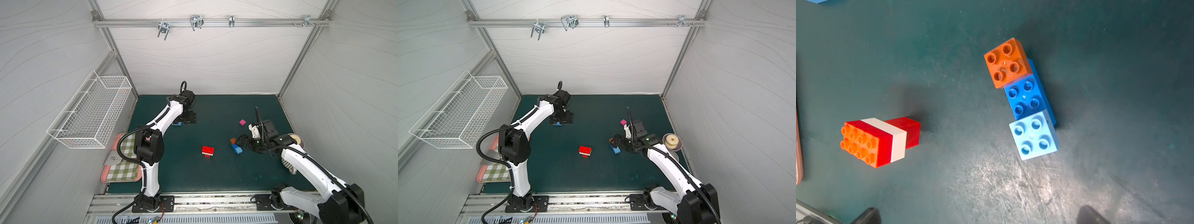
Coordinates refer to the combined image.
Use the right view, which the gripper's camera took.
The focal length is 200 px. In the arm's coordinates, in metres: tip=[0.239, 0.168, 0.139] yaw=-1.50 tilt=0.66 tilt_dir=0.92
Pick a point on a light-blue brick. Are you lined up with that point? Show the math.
Light-blue brick: at (1033, 135)
Going straight down, the gripper lands at: (1036, 154)
Gap right in the picture ≈ 0.006 m
Gap up in the picture ≈ 0.026 m
Picture right, in the arm's axes = (cos(yaw), sin(yaw)) = (cos(-1.50), sin(-1.50)) = (0.071, -0.997)
Picture up, in the arm's axes = (-sin(yaw), cos(yaw)) = (0.997, 0.071)
Move = gap right * picture right + gap up * picture up = 0.006 * (0.071, -0.997) + 0.026 * (0.997, 0.071) = (0.026, -0.004) m
New position = tip + move = (0.239, 0.168) + (0.026, -0.004) = (0.265, 0.164) m
Length of the move = sqrt(0.026^2 + (-0.004)^2) = 0.026 m
Lined up (within 0.02 m)? 0.026 >= 0.02, so no
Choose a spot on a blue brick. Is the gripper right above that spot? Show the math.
Blue brick: at (1026, 98)
Going straight down, the gripper lands at: (1036, 154)
Gap right in the picture ≈ -0.006 m
Gap up in the picture ≈ 0.055 m
Picture right, in the arm's axes = (cos(yaw), sin(yaw)) = (cos(-1.50), sin(-1.50)) = (0.071, -0.997)
Picture up, in the arm's axes = (-sin(yaw), cos(yaw)) = (0.997, 0.071)
Move = gap right * picture right + gap up * picture up = -0.006 * (0.071, -0.997) + 0.055 * (0.997, 0.071) = (0.054, 0.010) m
New position = tip + move = (0.239, 0.168) + (0.054, 0.010) = (0.293, 0.178) m
Length of the move = sqrt(0.054^2 + 0.010^2) = 0.055 m
Lined up (within 0.02 m)? 0.055 >= 0.02, so no
